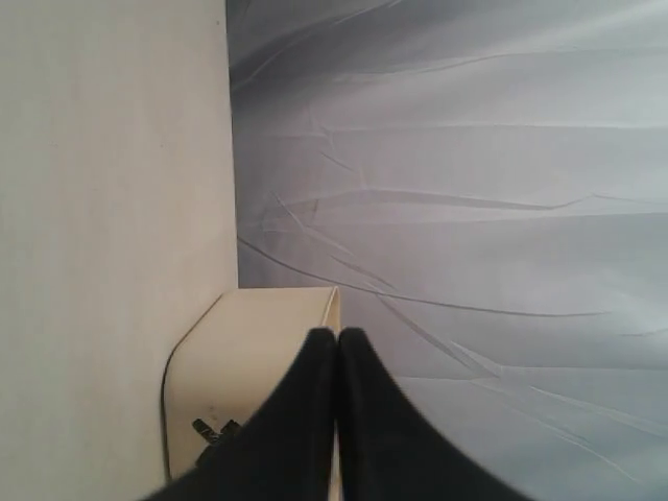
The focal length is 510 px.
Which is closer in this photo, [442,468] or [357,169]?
[442,468]

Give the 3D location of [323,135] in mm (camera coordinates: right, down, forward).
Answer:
(-16, -147, 824)

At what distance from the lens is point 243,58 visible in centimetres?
89.0

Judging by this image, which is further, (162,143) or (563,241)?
(563,241)

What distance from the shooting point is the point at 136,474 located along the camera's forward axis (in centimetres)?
44.1

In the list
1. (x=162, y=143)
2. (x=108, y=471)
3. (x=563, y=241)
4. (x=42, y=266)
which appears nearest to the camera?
(x=42, y=266)

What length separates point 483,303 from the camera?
2.652 feet

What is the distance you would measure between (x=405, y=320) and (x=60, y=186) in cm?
61.1

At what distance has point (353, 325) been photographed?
33.56 inches

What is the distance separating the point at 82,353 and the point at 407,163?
21.99 inches

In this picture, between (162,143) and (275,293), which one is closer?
(162,143)

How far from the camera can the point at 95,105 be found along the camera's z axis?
36.3cm

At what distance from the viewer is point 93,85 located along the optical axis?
14.16 inches

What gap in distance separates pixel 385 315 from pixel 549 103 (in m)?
0.405

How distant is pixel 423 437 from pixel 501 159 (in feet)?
2.461

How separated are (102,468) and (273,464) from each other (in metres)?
0.393

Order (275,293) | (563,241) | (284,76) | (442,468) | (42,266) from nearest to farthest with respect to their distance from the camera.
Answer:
(442,468), (42,266), (275,293), (563,241), (284,76)

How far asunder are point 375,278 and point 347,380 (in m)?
0.743

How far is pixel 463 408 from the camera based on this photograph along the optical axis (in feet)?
2.780

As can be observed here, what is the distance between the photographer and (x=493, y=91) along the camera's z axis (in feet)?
2.512

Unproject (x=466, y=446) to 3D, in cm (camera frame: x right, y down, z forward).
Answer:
(22.0, 36.3, 85.9)

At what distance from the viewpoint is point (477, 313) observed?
0.813 m

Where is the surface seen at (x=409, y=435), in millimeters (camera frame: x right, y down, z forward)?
(11, 30, 74)
